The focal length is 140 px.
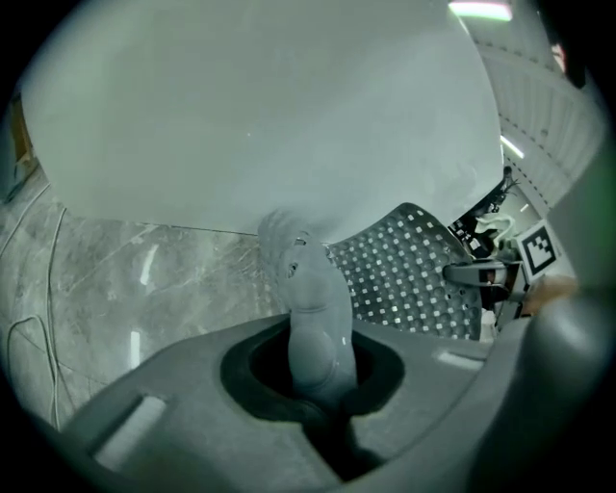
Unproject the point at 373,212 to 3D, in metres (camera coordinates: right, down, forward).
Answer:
(0.180, -0.080, 0.368)

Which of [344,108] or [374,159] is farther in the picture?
[374,159]

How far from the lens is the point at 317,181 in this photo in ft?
0.849

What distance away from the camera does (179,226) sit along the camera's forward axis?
0.271 meters

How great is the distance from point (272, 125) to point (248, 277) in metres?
0.276

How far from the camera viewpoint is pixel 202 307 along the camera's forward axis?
0.721 feet

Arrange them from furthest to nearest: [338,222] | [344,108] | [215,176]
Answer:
[338,222] > [215,176] > [344,108]

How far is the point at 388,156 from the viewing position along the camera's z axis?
0.227 meters

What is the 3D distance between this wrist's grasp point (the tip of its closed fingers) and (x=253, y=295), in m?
0.210

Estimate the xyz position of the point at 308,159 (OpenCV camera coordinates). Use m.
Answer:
(0.002, -0.135, 0.219)

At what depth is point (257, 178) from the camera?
23.2cm

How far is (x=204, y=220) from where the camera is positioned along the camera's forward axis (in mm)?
281

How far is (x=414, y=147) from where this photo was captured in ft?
0.687

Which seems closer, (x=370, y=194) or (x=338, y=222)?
(x=370, y=194)

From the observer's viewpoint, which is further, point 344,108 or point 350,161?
point 350,161

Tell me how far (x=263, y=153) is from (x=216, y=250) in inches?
8.70

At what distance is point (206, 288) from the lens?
240 millimetres

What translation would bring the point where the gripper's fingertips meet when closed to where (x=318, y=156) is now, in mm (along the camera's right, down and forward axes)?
(10, -193, 106)

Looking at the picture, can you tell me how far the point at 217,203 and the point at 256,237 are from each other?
12.3 cm

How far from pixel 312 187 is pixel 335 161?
0.065 metres

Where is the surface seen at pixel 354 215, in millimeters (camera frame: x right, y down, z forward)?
(124, -70, 365)

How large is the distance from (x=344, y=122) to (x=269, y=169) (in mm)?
137

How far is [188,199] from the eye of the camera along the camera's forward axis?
230 millimetres

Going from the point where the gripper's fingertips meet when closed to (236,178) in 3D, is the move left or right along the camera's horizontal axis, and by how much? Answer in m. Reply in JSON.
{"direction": "left", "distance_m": 0.129}

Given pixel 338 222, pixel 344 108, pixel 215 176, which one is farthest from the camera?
pixel 338 222

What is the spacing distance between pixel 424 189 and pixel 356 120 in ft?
0.915

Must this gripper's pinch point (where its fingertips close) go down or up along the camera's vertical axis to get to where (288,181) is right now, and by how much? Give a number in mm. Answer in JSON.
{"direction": "up", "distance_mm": 162}
